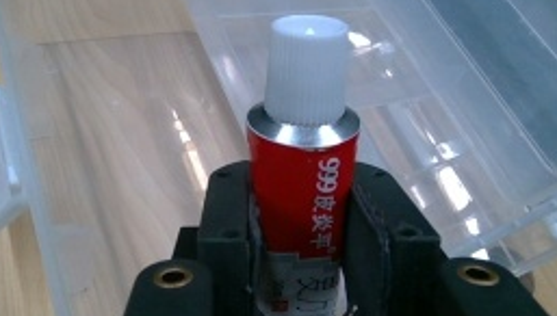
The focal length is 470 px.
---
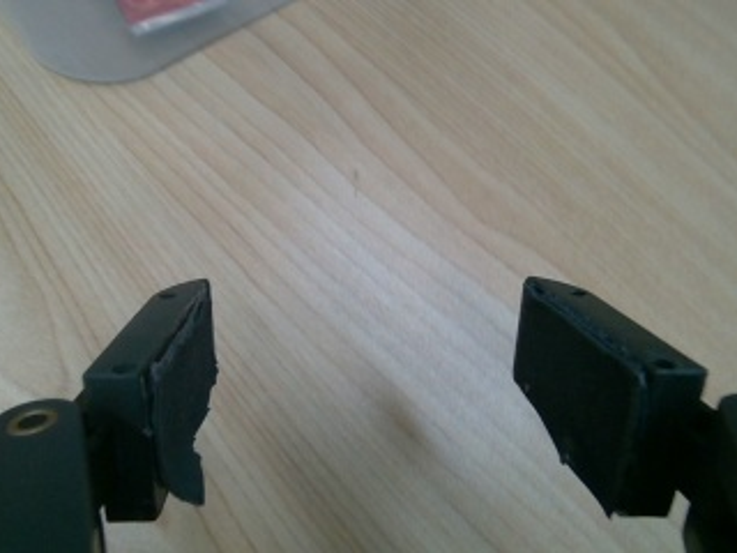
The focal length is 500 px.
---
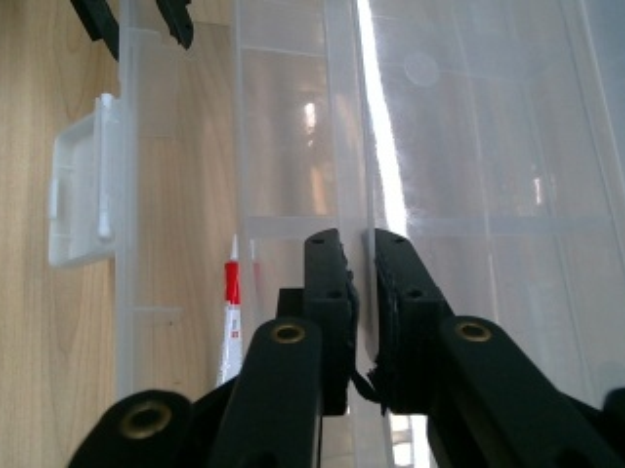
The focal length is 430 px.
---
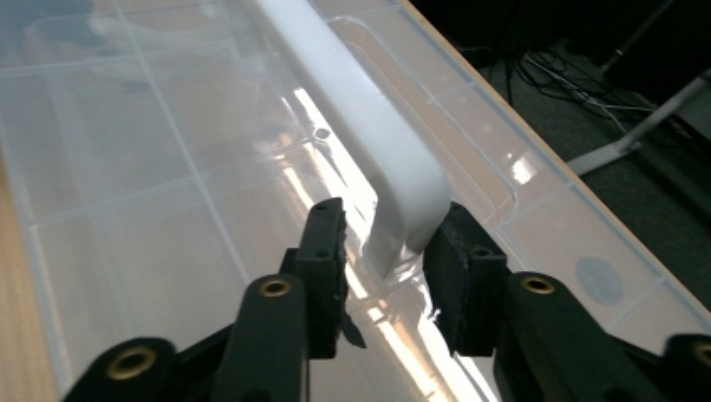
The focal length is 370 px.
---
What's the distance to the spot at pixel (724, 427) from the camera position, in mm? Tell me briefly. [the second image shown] 65 mm or so.
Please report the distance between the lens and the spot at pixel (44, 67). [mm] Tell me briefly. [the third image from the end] About 151 mm from the camera.
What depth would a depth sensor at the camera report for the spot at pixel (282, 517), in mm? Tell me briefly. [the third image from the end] Somewhere near 119 mm.
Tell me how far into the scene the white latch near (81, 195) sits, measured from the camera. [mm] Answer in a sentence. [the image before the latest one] It's about 198 mm away.
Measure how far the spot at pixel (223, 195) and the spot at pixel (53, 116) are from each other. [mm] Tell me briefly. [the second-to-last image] Just about 114 mm.
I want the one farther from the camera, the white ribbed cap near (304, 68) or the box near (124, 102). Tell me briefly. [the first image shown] The box.
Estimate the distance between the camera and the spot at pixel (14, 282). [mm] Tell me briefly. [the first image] Roughly 284 mm.
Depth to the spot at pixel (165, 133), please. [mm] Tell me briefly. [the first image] 375 mm.
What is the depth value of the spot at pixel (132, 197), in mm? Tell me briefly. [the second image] About 140 mm from the camera.
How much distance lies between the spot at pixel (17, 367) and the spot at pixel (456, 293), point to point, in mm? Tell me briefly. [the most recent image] roughly 284 mm
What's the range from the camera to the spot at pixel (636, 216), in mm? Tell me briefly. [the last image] Somewhere near 1339 mm.
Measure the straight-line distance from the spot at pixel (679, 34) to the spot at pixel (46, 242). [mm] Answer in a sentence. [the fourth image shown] My estimate is 2110 mm.
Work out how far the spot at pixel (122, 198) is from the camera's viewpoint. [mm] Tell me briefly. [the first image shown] 335 mm or so.
